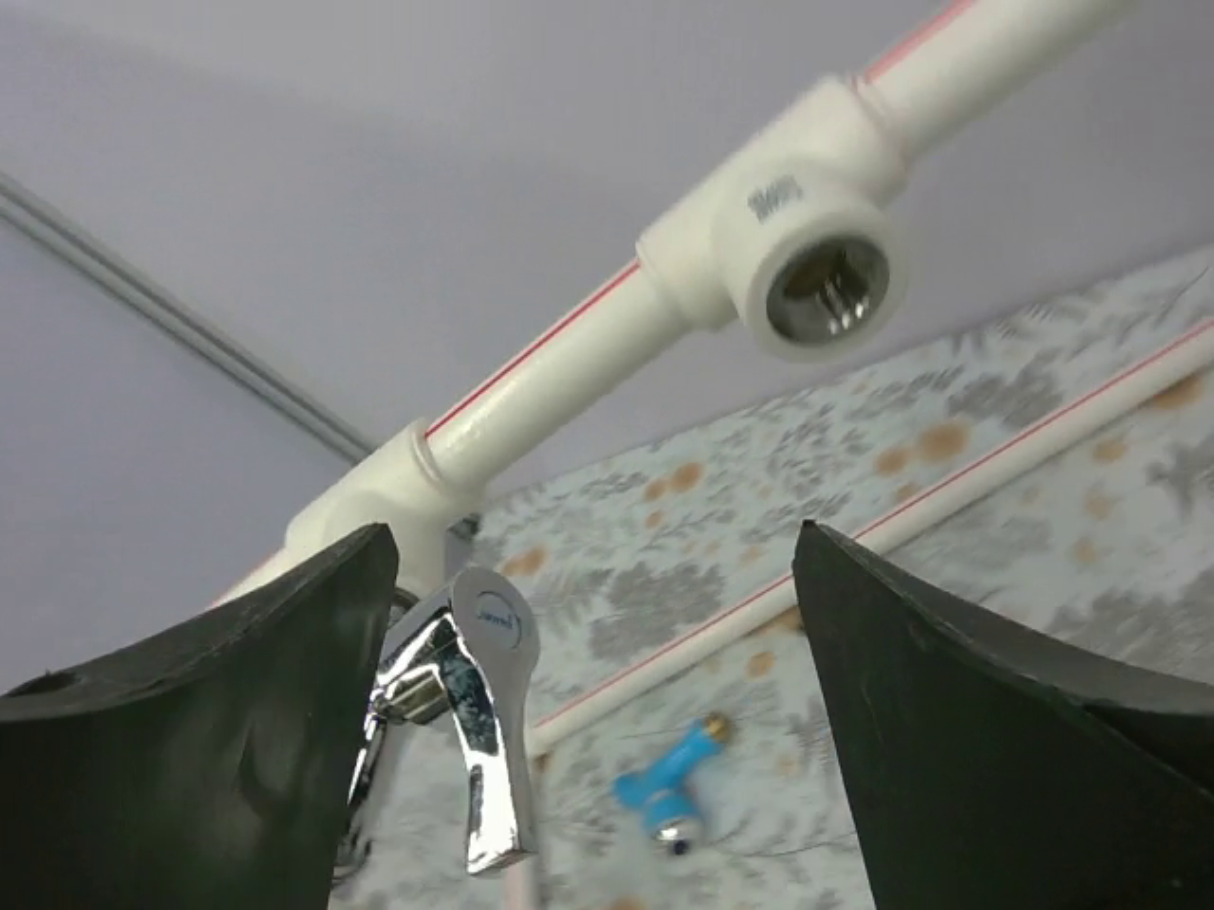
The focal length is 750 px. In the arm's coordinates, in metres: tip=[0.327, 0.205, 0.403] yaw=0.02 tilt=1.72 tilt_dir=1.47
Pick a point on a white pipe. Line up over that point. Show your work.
White pipe: at (626, 323)
Going straight down, the gripper lands: below the image
Gap right in the image ≈ 0.014 m
Gap up in the image ≈ 0.070 m
Image right, in the arm's axes = (cos(yaw), sin(yaw)) = (cos(0.02), sin(0.02)) = (1.000, 0.020)
Image up, in the arm's axes = (-sin(yaw), cos(yaw)) = (-0.020, 1.000)
Move = gap right * image right + gap up * image up = 0.014 * (1.000, 0.020) + 0.070 * (-0.020, 1.000) = (0.013, 0.070) m
New position = tip + move = (0.327, 0.205) + (0.013, 0.070) = (0.340, 0.275) m
Length of the move = sqrt(0.013^2 + 0.070^2) = 0.071 m
Already lined up (within 0.02 m)? 0.071 >= 0.02, so no
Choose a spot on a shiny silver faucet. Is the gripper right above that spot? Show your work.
Shiny silver faucet: at (461, 649)
Going straight down, the gripper lands: below the image
Gap right in the image ≈ -0.041 m
Gap up in the image ≈ -0.003 m
Image right, in the arm's axes = (cos(yaw), sin(yaw)) = (cos(0.02), sin(0.02)) = (1.000, 0.020)
Image up, in the arm's axes = (-sin(yaw), cos(yaw)) = (-0.020, 1.000)
Move = gap right * image right + gap up * image up = -0.041 * (1.000, 0.020) + (-0.003) * (-0.020, 1.000) = (-0.041, -0.004) m
New position = tip + move = (0.327, 0.205) + (-0.041, -0.004) = (0.286, 0.201) m
Length of the move = sqrt((-0.041)^2 + (-0.004)^2) = 0.041 m
Lined up (within 0.02 m)? 0.041 >= 0.02, so no
